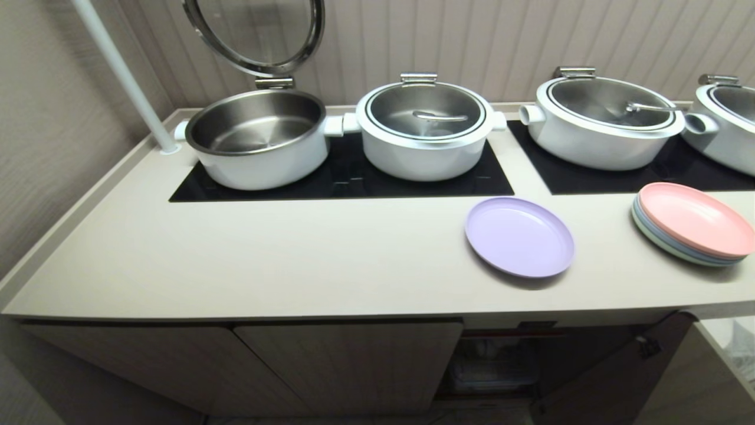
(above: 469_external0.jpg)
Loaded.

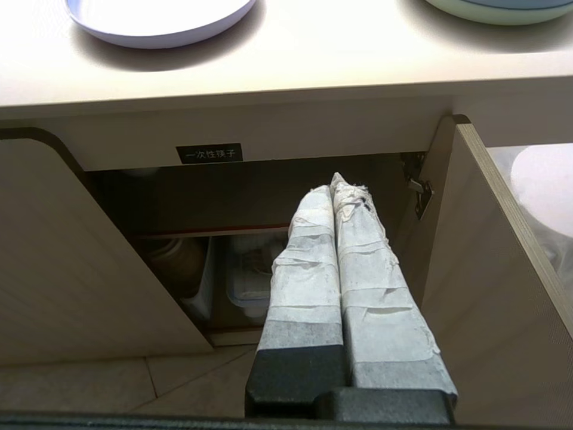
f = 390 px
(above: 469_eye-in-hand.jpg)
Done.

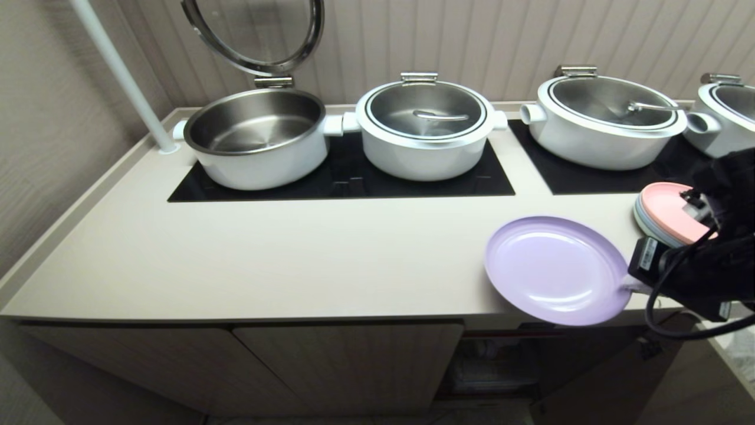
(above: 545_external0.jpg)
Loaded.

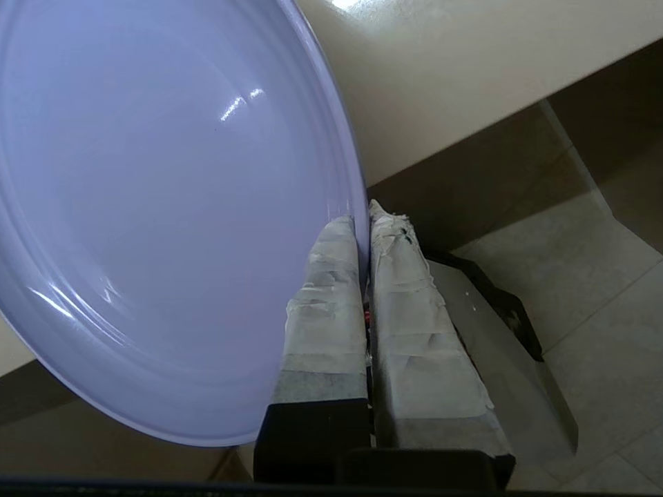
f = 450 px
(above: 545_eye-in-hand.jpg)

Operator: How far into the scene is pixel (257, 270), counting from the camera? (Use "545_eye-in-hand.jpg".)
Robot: Approx. 17 cm
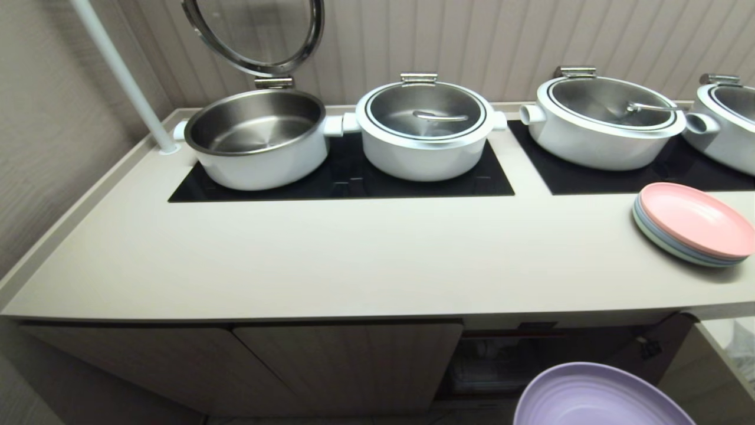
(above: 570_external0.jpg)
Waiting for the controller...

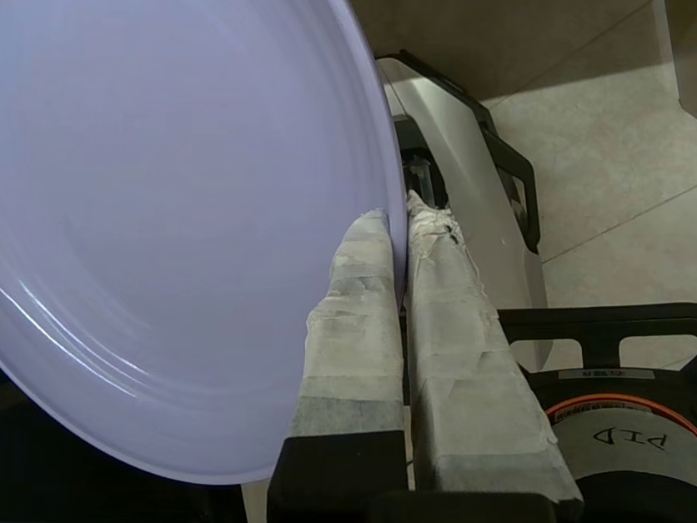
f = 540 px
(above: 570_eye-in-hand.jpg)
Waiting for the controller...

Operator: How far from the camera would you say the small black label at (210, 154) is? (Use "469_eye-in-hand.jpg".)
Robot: Approx. 43 cm
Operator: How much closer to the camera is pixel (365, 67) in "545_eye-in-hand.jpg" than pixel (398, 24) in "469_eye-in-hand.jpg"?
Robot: 20 cm
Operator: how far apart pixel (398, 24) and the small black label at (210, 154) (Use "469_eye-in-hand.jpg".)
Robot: Approx. 23 cm
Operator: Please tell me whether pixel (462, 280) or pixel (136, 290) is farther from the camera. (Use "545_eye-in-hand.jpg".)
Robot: Pixel (462, 280)
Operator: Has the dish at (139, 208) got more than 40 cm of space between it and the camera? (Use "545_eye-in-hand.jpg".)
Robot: No
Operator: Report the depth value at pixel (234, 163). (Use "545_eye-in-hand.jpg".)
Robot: Approx. 16 cm
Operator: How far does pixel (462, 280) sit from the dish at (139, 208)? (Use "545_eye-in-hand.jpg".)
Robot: Approx. 83 cm
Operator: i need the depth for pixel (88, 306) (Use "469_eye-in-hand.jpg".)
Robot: Approx. 74 cm
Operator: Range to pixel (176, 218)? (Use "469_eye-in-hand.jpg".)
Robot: Approx. 78 cm
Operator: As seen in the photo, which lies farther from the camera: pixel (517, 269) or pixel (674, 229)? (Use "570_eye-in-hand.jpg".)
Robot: Pixel (674, 229)
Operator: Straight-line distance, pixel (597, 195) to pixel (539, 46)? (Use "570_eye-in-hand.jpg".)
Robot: Approx. 31 cm
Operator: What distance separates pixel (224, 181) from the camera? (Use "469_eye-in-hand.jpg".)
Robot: Approx. 83 cm
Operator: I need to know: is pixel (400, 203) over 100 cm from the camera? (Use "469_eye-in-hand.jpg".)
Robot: No
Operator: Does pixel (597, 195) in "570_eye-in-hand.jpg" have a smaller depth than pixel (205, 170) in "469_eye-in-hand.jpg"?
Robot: No
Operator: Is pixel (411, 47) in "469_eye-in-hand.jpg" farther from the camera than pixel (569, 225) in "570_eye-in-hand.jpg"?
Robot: No
